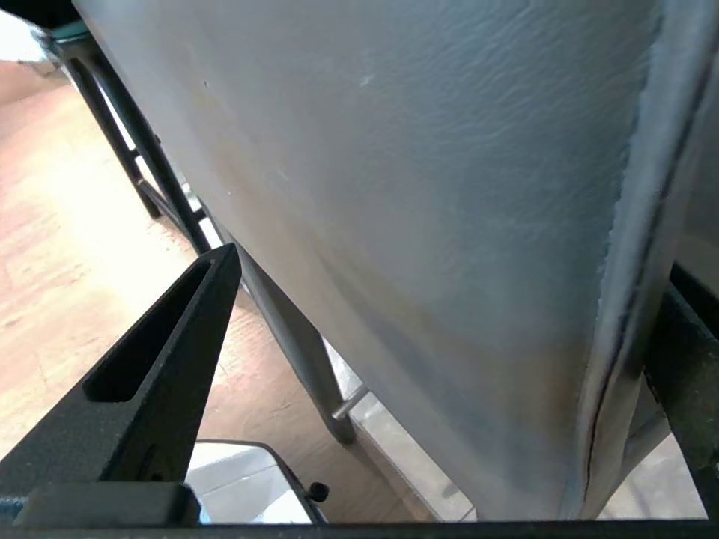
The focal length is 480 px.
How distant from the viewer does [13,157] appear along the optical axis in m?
1.696

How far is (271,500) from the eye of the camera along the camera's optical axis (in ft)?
1.861

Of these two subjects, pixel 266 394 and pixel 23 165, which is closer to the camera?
pixel 266 394

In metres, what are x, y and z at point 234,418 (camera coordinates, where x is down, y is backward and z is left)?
(0.263, -0.853, 0.219)

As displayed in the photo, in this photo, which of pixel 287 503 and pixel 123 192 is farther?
pixel 123 192

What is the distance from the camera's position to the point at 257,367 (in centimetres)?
91.0

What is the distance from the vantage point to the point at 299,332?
537 millimetres

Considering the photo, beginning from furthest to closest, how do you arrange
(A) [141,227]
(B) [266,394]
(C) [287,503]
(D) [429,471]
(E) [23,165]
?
(E) [23,165] → (A) [141,227] → (B) [266,394] → (D) [429,471] → (C) [287,503]

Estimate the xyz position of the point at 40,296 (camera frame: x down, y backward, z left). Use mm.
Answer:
(66, -1191, 768)

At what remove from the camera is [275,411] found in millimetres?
840

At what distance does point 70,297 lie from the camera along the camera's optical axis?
1.167 meters

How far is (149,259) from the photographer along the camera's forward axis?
118.5 cm

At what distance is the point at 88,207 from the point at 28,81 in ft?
3.793

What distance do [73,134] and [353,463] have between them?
1579 millimetres

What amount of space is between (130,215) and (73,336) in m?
0.383

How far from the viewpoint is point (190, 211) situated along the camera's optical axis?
913 mm

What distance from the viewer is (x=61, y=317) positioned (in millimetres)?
1133

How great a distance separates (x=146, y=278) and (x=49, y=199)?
0.585 meters

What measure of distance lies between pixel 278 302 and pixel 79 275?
941 millimetres

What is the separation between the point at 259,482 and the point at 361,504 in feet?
0.618

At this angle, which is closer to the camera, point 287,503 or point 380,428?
point 287,503

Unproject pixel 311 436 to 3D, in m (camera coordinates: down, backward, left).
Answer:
(0.275, -0.795, 0.078)

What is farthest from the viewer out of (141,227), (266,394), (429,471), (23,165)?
(23,165)
